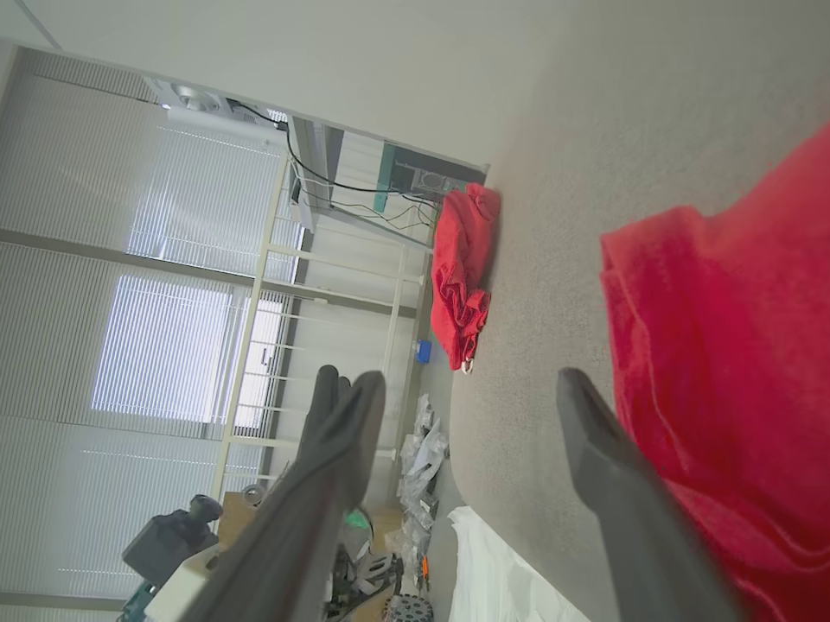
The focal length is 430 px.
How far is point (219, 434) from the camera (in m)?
2.210
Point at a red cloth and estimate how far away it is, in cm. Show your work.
Position in the image: (469, 212)
Opposite edges: (431, 272), (479, 278)
Apparent span = √((479 − 431)² + (278 − 272)²) = 48 px
Physical span ≈ 4.8 cm
Depth = focal length × physical span ÷ apparent span = 430 × 4.8 ÷ 48 = 43.0 cm
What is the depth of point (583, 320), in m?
0.233
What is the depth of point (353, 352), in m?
2.404
